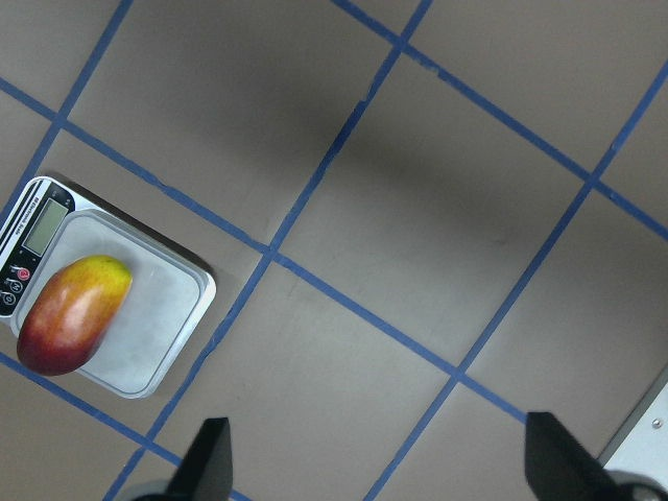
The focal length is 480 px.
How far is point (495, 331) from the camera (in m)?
0.510
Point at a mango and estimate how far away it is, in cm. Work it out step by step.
Position in the image: (73, 312)
Opposite edges: (39, 372), (104, 256)
Span in the image = √((104 - 39)² + (372 - 256)²) = 133 px
Actual span ≈ 11.2 cm
Distance = focal length × actual span / span in the image = 480 × 11.2 / 133 = 40.4 cm
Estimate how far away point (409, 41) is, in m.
0.470
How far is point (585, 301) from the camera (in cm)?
50.9
